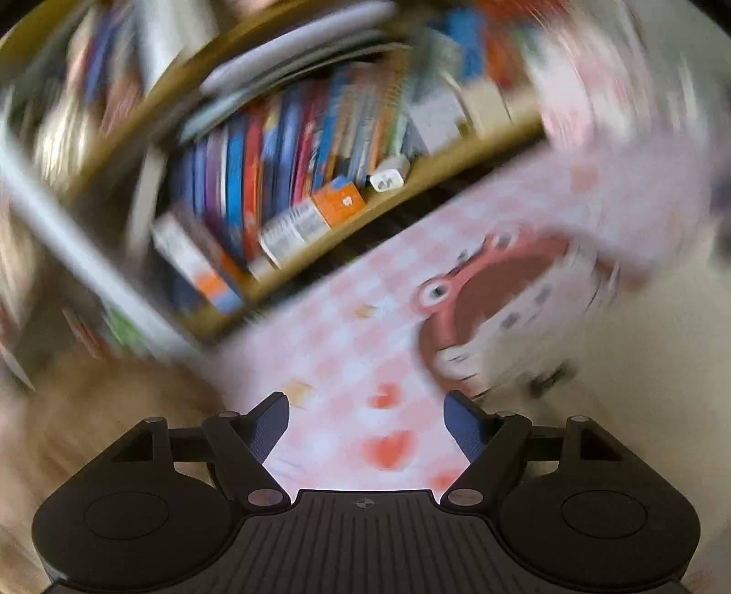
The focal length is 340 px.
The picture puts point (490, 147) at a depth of 41.5 centimetres.
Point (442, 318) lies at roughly 30.2 centimetres from the camera.
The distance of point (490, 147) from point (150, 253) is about 51.9 centimetres.
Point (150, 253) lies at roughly 43.0 centimetres from the camera.
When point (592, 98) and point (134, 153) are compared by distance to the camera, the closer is point (592, 98).
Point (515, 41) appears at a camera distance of 37.2 centimetres.
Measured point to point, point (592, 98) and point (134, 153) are 63.3 centimetres apart.
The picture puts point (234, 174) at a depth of 40.9 centimetres.
